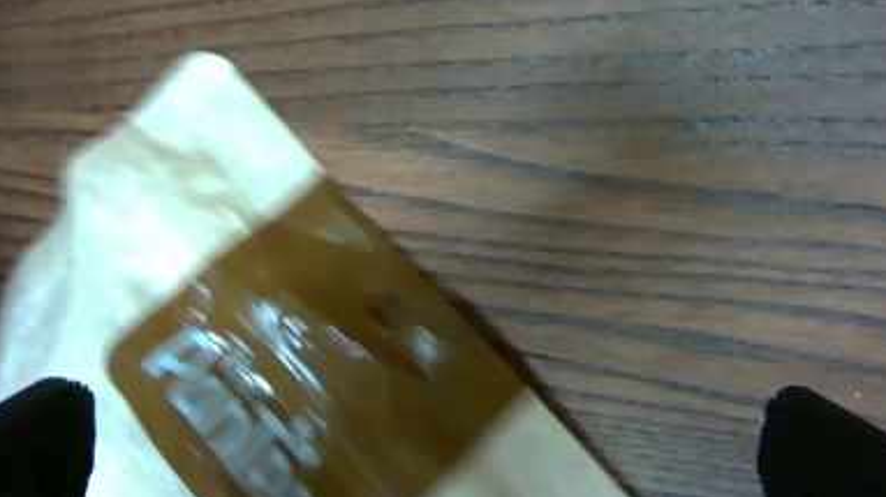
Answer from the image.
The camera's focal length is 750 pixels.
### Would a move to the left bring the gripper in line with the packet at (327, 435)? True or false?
true

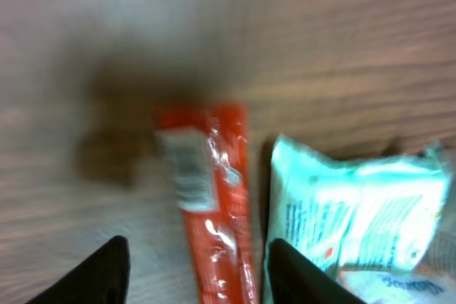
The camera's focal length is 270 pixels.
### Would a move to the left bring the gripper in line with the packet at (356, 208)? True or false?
false

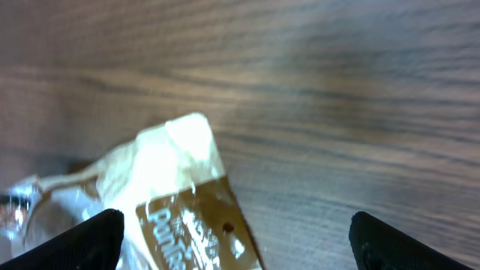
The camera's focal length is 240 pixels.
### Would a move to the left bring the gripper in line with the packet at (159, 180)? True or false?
true

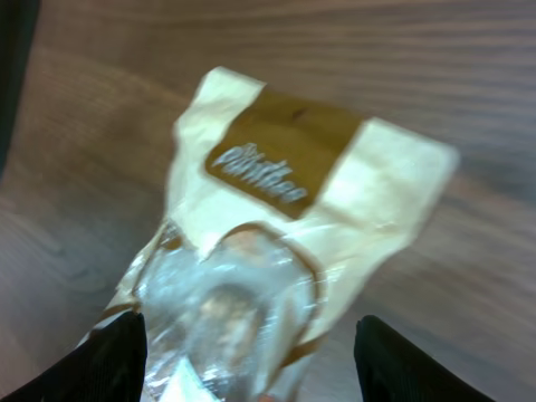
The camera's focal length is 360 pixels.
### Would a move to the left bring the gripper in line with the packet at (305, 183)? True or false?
false

